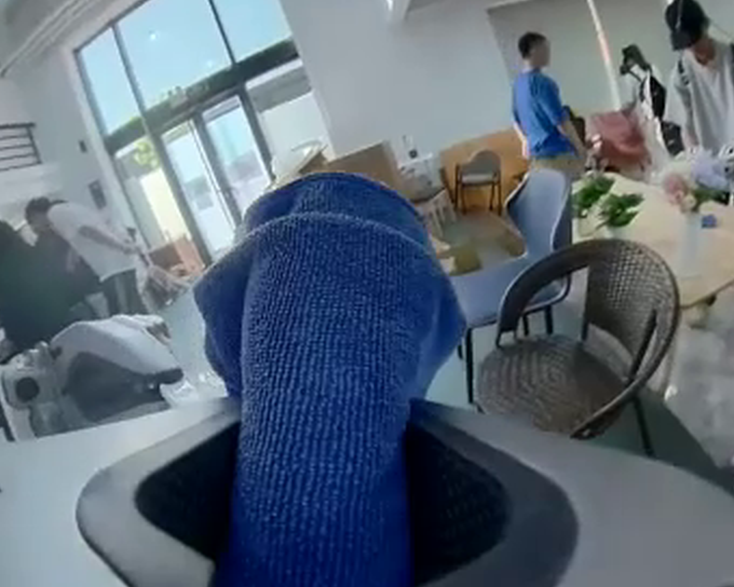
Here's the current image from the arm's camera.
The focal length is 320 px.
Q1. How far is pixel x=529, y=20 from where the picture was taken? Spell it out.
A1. three hundred twelve centimetres

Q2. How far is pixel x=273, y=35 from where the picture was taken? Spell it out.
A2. three hundred twenty-nine centimetres

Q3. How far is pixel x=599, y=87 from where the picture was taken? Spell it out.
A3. three hundred forty-nine centimetres

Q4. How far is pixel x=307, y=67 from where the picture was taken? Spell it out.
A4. three hundred thirty-three centimetres

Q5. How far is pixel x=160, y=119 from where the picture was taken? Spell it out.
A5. three hundred seventy-four centimetres

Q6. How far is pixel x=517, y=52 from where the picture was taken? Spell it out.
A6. three hundred thirty-two centimetres

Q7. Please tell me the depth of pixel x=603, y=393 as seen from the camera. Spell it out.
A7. seventy-seven centimetres

